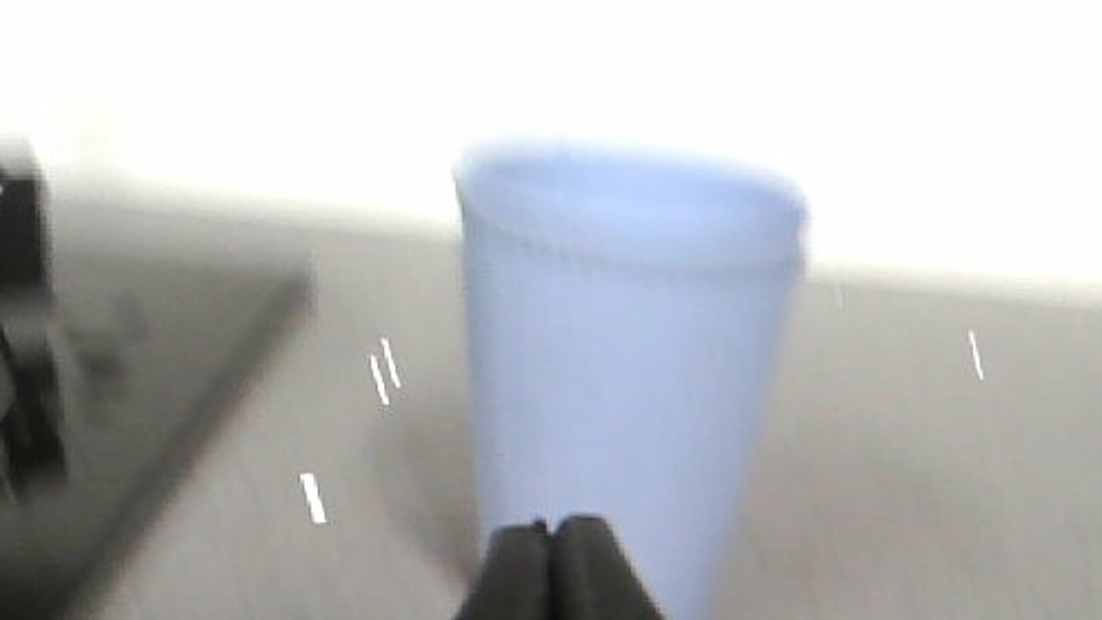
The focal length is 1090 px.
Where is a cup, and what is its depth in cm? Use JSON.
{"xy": [629, 278], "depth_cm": 21.3}
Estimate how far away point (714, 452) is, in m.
0.236
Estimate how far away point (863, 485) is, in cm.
36.8
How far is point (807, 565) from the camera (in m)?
0.318
